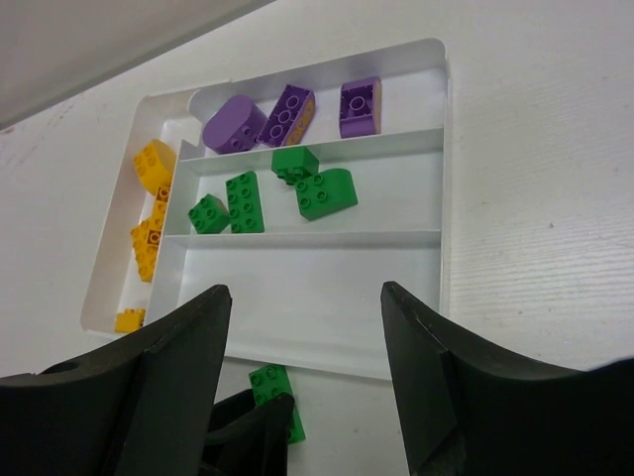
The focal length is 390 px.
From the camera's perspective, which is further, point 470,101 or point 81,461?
point 470,101

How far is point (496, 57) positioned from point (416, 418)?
0.322m

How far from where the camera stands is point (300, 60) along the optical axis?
0.414 m

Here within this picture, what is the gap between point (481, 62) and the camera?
325 mm

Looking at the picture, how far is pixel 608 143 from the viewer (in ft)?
0.883

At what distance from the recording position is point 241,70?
45.0 cm

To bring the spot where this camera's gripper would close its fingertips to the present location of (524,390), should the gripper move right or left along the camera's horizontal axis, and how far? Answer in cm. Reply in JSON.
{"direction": "right", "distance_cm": 2.9}

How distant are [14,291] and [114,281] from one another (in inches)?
8.69

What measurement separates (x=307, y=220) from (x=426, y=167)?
112mm

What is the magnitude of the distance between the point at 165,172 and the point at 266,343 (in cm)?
20.7

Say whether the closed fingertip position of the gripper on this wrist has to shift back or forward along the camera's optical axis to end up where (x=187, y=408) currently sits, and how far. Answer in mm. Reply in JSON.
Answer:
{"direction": "back", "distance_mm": 48}

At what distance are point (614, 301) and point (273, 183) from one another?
0.932 feet

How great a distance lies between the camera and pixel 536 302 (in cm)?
26.3

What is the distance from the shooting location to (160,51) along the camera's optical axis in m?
0.533

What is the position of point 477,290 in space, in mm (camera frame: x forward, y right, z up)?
(281, 114, -35)

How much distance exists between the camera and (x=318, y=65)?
1.159 feet

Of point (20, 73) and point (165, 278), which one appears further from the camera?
point (20, 73)

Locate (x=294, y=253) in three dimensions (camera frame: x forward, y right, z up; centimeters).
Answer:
(35.1, -2.2, -1.1)

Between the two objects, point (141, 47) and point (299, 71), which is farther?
point (141, 47)

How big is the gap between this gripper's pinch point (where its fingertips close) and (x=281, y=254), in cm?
20.9

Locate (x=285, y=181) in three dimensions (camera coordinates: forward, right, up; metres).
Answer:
(0.361, -0.031, 0.054)

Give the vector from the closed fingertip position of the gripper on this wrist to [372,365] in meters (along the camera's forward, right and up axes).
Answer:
(0.148, 0.046, -0.075)

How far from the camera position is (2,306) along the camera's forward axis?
533 mm

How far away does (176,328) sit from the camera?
3.86 inches

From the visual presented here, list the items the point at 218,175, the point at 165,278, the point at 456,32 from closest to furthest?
the point at 456,32 → the point at 165,278 → the point at 218,175

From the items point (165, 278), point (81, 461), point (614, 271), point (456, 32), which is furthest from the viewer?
point (165, 278)

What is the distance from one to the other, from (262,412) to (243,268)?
138 millimetres
